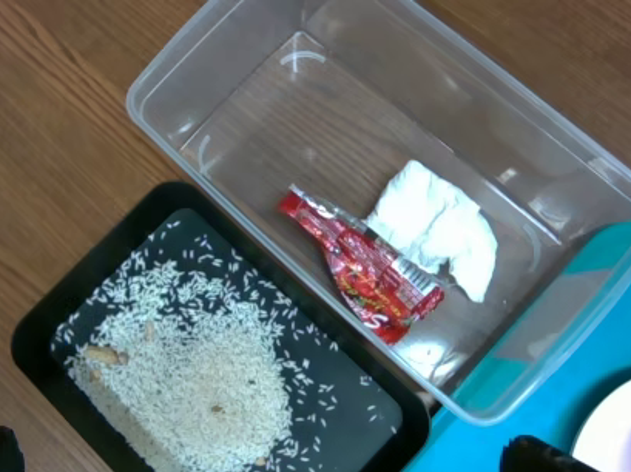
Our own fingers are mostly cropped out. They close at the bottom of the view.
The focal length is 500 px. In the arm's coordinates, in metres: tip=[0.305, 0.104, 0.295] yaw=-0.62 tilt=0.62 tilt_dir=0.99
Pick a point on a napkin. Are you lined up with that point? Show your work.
Napkin: pixel (435, 232)
Spot straight below the gripper: (273, 387)
Offset right in the image ≈ 0.119 m
Offset up in the image ≈ 0.114 m
Image right, in the arm's axes = (cos(yaw), sin(yaw)) = (cos(-0.62), sin(-0.62)) = (0.814, -0.581)
Image up, in the arm's axes = (-sin(yaw), cos(yaw)) = (0.581, 0.814)
Move = offset right × image right + offset up × image up = 0.119 × (0.814, -0.581) + 0.114 × (0.581, 0.814) = (0.163, 0.024) m
Target = tip + move = (0.305, 0.104) + (0.163, 0.024) = (0.468, 0.128) m
Length of the move = √(0.163² + 0.024²) = 0.165 m
Lined up (within 0.02 m)? 0.165 ≥ 0.02, so no
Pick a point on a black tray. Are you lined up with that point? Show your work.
Black tray: pixel (64, 315)
Spot straight below the gripper: (273, 387)
Offset right in the image ≈ -0.172 m
Offset up in the image ≈ 0.055 m
Image right, in the arm's axes = (cos(yaw), sin(yaw)) = (cos(-0.62), sin(-0.62)) = (0.814, -0.581)
Image up, in the arm's axes = (-sin(yaw), cos(yaw)) = (0.581, 0.814)
Move = offset right × image right + offset up × image up = -0.172 × (0.814, -0.581) + 0.055 × (0.581, 0.814) = (-0.108, 0.145) m
Target = tip + move = (0.305, 0.104) + (-0.108, 0.145) = (0.197, 0.249) m
Length of the move = √((-0.108)² + 0.145²) = 0.181 m
Lined up (within 0.02 m)? 0.181 ≥ 0.02, so no
